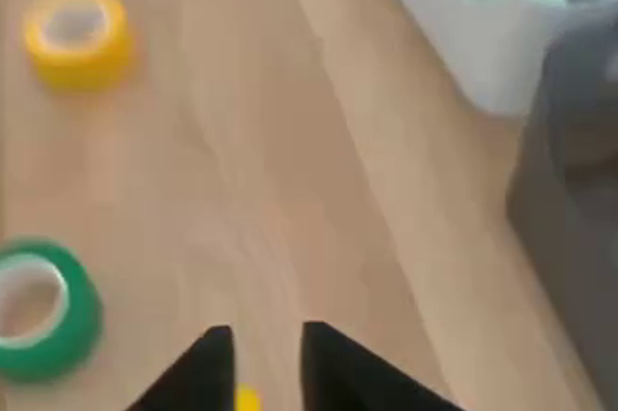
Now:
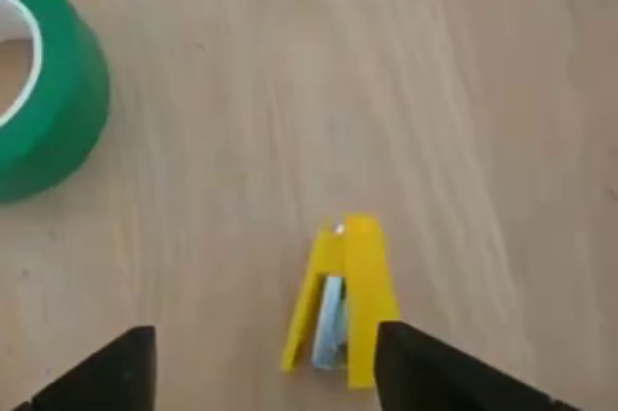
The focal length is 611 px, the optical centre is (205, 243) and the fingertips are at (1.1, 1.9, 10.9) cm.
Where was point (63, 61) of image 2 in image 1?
[77, 298]
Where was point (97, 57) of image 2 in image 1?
[95, 298]
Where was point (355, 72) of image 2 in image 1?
[249, 309]
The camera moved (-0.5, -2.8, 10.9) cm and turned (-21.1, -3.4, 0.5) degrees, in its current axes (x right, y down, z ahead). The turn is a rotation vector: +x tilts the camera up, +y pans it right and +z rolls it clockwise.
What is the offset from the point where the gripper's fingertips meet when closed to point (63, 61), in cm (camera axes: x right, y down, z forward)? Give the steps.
Same point in image 1: (77, 298)
Lens distortion: small
Without the rotation = (77, 298) rotated by (21.1, 3.4, -0.5) degrees = (110, 70)
Disparity in x = 110 - 63 = 47 px
Pixels from centre = 110 - 205 = -95 px
Depth = (focal length * move right - pixels from centre * move ahead) / disparity = (611 * (-0.5) - (-95) * 10.9) / 47 = (-305.5 - (-1035.5)) / 47 = 730 / 47 = 15.5 cm
Right of the camera = (x - centre x) * depth / focal length = (63 - 205) * 15.5 / 611 = -3.6 cm
Down from the camera = (y - centre y) * depth / focal length = (61 - 243) * 15.5 / 611 = -4.6 cm
From the fingertips = (right, down, depth) - fingertips = (-3.6, -4.6, 15.5) - (1.1, 1.9, 10.9) = (-4.7, -6.5, 4.6) cm
Between the fingers? no
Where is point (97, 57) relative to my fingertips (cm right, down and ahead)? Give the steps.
Same point in image 1: (95, 298)
Lens distortion: small
Without the rotation = (95, 298) rotated by (21.1, 3.4, -0.5) degrees = (129, 70)
Disparity in x = 129 - 97 = 32 px
Pixels from centre = 129 - 205 = -76 px
Depth = (focal length * move right - pixels from centre * move ahead) / disparity = (611 * (-0.5) - (-76) * 10.9) / 32 = (-305.5 - (-828.4)) / 32 = 522.9 / 32 = 16.3 cm
Right of the camera = (x - centre x) * depth / focal length = (97 - 205) * 16.3 / 611 = -2.9 cm
Down from the camera = (y - centre y) * depth / focal length = (57 - 243) * 16.3 / 611 = -5.0 cm
From the fingertips = (right, down, depth) - fingertips = (-2.9, -5.0, 16.3) - (1.1, 1.9, 10.9) = (-4.0, -6.9, 5.4) cm
Between the fingers? no
